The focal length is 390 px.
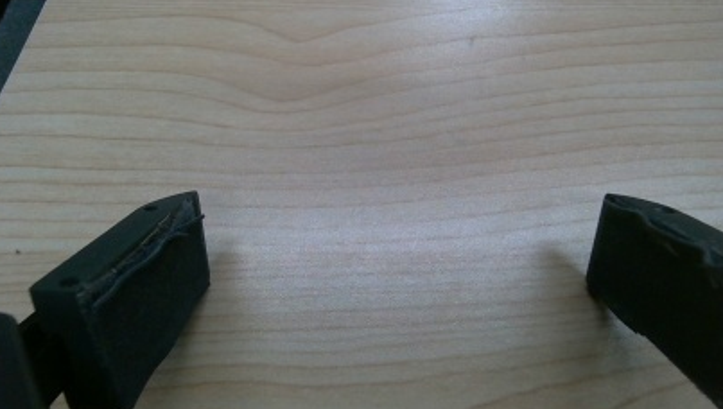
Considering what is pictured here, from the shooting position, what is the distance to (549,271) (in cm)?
9.9

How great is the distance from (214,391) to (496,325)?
0.068 meters

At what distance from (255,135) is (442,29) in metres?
0.072

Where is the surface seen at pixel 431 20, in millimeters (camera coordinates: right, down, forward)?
(24, -63, 133)

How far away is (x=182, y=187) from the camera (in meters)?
0.110

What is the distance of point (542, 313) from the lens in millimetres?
95

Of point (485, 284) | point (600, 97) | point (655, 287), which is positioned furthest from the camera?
point (600, 97)

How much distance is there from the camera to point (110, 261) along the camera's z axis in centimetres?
6.0

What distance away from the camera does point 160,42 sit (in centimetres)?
13.1

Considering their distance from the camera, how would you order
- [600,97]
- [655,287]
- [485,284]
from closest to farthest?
[655,287]
[485,284]
[600,97]

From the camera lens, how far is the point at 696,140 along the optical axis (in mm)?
113

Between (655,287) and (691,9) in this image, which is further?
(691,9)

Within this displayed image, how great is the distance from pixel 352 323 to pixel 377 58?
0.083m

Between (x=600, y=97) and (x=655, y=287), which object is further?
(x=600, y=97)

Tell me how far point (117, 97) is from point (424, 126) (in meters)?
0.097

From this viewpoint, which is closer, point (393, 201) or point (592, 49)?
point (393, 201)

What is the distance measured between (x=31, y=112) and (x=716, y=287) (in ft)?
0.572

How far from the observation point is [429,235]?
103 mm

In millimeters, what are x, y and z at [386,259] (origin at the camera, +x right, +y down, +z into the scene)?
(6, 14, 101)

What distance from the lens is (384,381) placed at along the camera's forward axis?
0.089 metres

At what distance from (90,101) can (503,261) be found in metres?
0.133

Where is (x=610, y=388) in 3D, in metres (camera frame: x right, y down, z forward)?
(0.056, 0.042, 0.088)

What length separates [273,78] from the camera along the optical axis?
4.89 inches
